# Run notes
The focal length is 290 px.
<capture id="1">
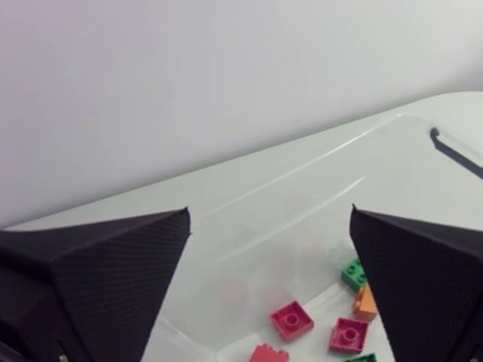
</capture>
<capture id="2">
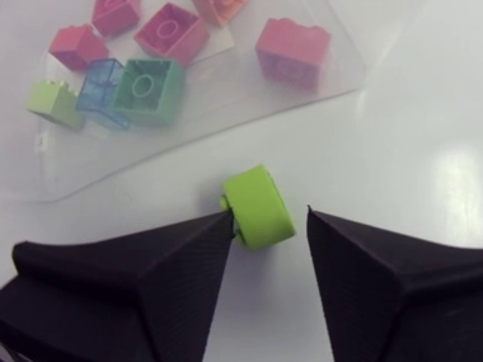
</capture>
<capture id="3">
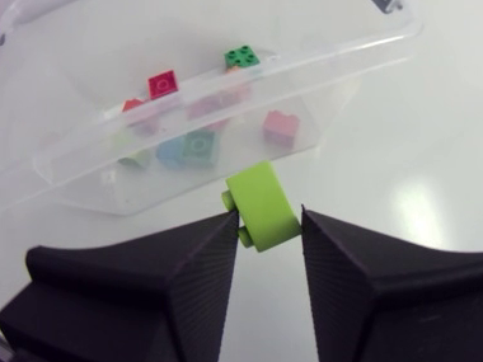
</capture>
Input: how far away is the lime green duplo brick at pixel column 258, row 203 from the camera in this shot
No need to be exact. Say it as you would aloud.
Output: eleven centimetres
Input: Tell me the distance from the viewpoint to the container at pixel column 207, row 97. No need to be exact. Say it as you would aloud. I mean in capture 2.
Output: sixteen centimetres
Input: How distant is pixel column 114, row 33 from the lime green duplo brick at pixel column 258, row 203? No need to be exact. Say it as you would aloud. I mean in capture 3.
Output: twenty-three centimetres
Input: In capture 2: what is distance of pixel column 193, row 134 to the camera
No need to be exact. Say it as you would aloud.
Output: sixteen centimetres
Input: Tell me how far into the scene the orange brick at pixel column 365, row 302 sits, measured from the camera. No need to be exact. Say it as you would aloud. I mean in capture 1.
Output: twenty-five centimetres
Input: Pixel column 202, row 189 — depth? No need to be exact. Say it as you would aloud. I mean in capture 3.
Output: twenty-eight centimetres
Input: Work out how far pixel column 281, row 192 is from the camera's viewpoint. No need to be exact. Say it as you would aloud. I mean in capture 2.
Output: fourteen centimetres
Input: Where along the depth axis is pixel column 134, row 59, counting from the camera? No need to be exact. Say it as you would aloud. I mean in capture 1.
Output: thirty-four centimetres
